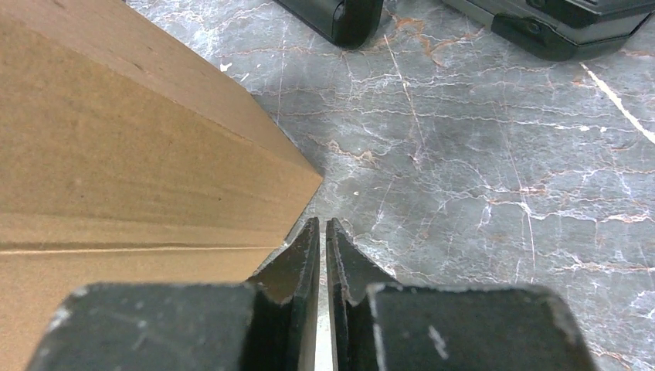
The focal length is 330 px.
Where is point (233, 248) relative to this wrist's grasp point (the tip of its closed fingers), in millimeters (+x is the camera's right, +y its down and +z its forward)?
(-44, 14, 14)

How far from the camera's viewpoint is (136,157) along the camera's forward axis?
0.090 m

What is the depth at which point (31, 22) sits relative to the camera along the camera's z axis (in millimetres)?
61

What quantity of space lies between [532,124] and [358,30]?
0.342ft

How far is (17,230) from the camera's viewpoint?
7.6 centimetres

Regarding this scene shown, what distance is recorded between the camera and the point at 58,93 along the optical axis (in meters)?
0.067

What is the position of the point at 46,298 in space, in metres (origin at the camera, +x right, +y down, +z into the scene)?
(-0.078, 0.031, 0.092)

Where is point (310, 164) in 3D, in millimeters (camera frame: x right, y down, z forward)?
(-9, -13, 202)

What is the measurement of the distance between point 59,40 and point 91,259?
0.203ft

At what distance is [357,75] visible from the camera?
20.5 cm

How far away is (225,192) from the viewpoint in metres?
0.132

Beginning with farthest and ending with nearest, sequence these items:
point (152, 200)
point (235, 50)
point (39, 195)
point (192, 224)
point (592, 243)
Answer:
point (235, 50) → point (592, 243) → point (192, 224) → point (152, 200) → point (39, 195)

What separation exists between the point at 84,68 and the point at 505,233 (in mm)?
173

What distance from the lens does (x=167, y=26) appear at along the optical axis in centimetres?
28.2

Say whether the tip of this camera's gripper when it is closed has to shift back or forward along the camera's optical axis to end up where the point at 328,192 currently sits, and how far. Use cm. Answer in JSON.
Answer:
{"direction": "forward", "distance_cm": 5.3}

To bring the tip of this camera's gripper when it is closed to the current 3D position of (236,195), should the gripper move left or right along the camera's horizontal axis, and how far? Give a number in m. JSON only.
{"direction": "left", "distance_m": 0.036}

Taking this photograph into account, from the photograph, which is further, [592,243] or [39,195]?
[592,243]

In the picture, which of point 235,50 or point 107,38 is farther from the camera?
point 235,50

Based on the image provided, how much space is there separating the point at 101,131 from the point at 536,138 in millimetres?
177

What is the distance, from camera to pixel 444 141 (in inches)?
7.05

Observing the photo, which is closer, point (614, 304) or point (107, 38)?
point (107, 38)

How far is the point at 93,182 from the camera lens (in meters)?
0.084

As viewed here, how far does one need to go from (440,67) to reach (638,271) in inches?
5.15

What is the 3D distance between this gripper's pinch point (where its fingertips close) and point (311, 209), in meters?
0.056

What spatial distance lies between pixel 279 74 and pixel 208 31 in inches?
3.28

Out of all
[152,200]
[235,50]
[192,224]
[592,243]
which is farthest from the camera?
[235,50]

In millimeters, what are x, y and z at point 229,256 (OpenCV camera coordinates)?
(-48, 35, 167)
